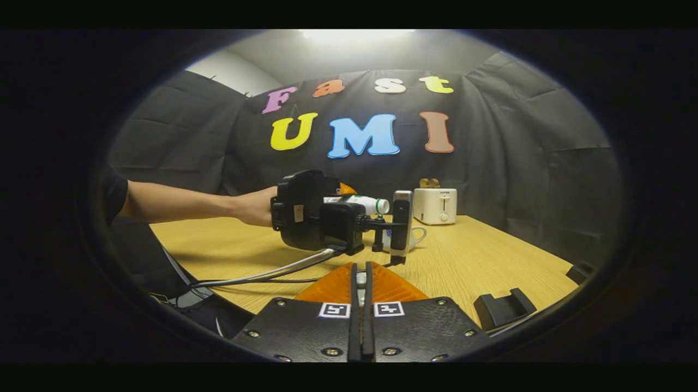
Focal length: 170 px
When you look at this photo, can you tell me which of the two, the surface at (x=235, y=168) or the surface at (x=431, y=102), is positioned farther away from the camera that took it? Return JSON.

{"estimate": "surface at (x=235, y=168)"}

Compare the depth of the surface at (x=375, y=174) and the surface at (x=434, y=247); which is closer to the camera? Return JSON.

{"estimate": "surface at (x=434, y=247)"}

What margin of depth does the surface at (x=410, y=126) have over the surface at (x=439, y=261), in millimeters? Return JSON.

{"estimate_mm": 465}

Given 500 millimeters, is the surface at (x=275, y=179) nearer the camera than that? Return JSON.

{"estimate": false}

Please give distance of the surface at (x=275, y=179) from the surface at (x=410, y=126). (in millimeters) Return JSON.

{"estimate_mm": 863}

